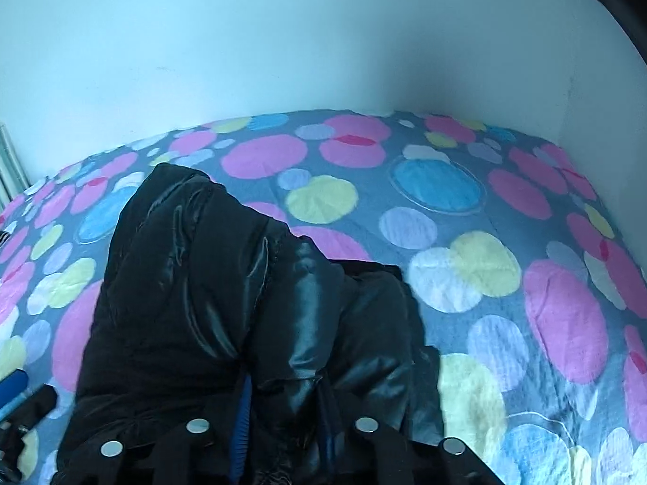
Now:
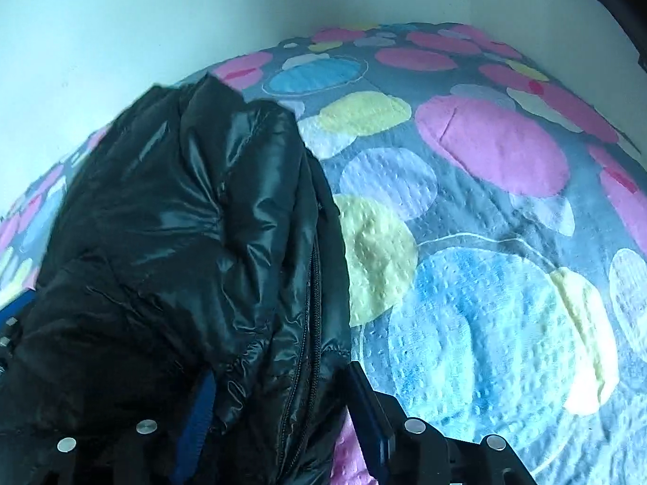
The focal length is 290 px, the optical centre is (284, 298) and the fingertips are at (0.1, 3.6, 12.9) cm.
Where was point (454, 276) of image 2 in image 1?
[523, 446]
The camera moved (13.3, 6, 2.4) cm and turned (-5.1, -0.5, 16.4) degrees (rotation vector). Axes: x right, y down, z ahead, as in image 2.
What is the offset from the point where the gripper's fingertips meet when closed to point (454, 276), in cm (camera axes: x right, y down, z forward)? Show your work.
In image 1: (523, 446)
Lens distortion: too large to triangulate
Depth ≈ 13.9 cm
Right of the camera ≈ 9.3 cm
Down from the camera ≈ -1.2 cm
Offset = (right, down, depth) − fingertips = (9.3, -1.2, 13.9) − (0.1, 3.6, 12.9) = (9.2, -4.8, 1.0) cm
If I closed now, would that point be between the fingertips? no
